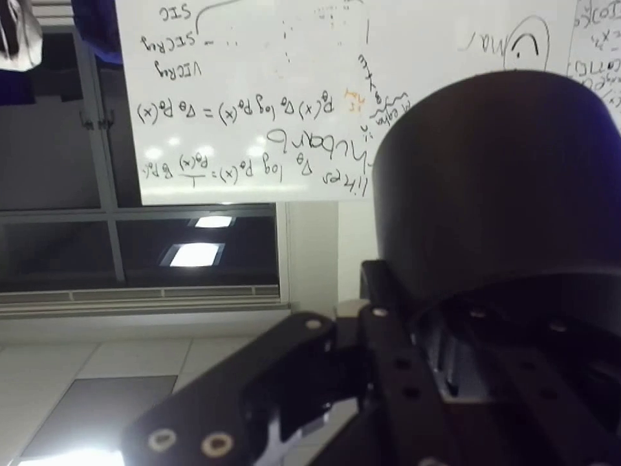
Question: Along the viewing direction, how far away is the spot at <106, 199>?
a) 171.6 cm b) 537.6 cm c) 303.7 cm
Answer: c

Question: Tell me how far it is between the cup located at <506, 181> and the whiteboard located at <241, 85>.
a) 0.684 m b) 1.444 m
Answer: a

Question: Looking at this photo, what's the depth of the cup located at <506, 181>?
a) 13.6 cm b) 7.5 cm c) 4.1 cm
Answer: a

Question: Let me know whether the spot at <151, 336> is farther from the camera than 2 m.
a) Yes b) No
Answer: a

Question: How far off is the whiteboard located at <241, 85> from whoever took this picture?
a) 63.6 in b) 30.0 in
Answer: b

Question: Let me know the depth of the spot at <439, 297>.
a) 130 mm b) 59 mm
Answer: a

